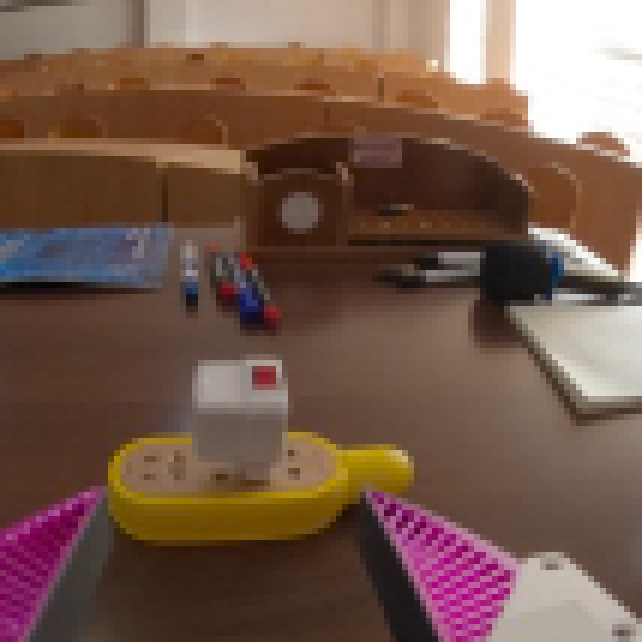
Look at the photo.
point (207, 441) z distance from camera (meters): 0.26
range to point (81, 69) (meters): 4.36
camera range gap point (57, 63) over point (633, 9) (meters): 0.77
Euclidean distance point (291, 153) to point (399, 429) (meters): 0.44
